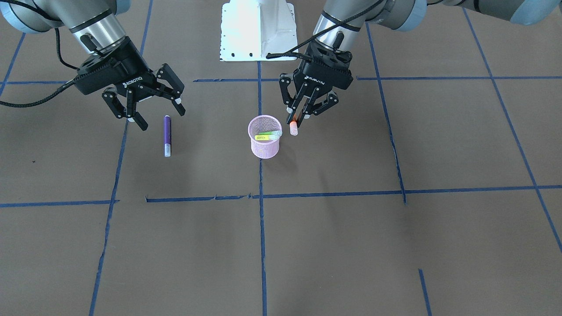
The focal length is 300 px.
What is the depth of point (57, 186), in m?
0.82
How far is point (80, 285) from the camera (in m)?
0.72
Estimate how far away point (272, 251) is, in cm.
77.8
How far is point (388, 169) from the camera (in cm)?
88.5
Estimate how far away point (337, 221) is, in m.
0.81
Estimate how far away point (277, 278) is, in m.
0.75
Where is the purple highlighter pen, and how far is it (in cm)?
(167, 130), 89.6 cm
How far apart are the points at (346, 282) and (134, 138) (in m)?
0.71
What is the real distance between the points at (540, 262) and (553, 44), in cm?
84.2
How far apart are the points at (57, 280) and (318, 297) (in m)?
0.63
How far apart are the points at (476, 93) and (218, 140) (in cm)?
86.2
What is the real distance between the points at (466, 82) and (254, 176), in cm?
78.7
